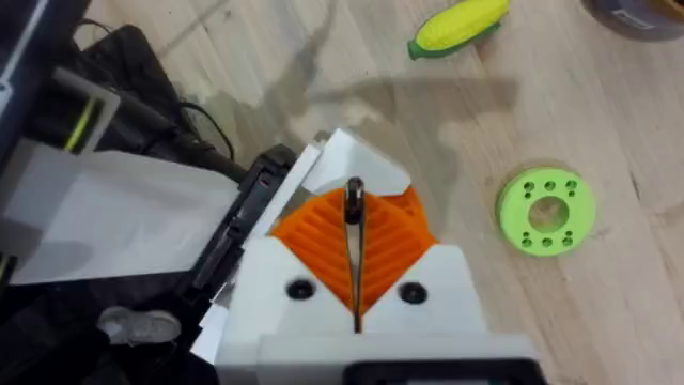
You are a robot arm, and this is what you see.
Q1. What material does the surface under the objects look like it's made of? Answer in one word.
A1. Wood

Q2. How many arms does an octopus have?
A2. Eight arms

Q3. Distance of the surface at column 45, row 295 from the lens?
A3. Looks like 1551 millimeters.

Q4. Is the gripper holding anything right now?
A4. No, the gripper does not appear to be holding anything.

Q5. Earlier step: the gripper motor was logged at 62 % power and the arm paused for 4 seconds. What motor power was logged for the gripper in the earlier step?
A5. The gripper motor was logged at 62 % power.

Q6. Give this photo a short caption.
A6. Gripper above a toy corn and green ring

